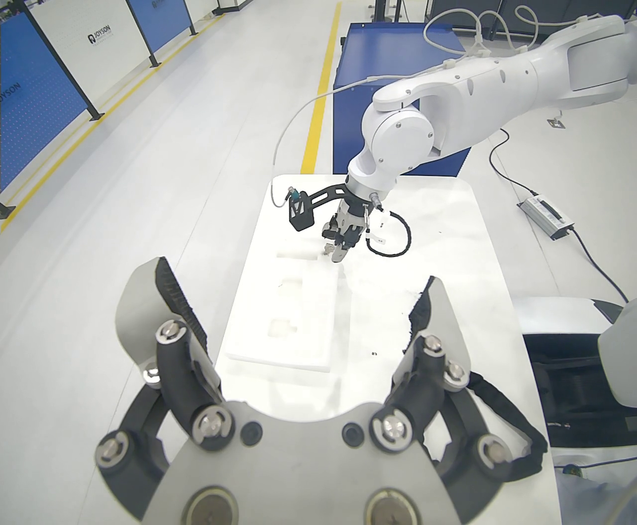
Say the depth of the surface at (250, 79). 262.4 centimeters
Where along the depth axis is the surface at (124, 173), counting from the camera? 190.1 centimeters
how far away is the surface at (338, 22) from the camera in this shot 345.0 centimeters
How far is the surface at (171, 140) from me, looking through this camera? 208.7 centimeters
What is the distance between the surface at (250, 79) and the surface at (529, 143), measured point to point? 279.4 centimeters
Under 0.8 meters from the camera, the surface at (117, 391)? no
